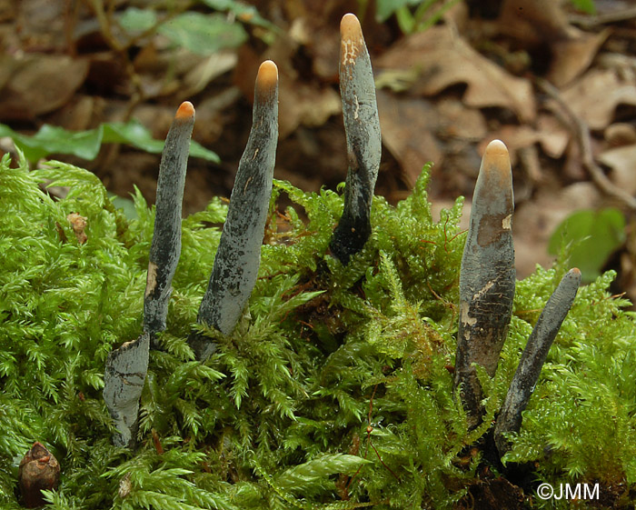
(1) Depth of the green ivy leaf at <203, 33> from the viewer? Roughly is fine.
Solution: 11 inches
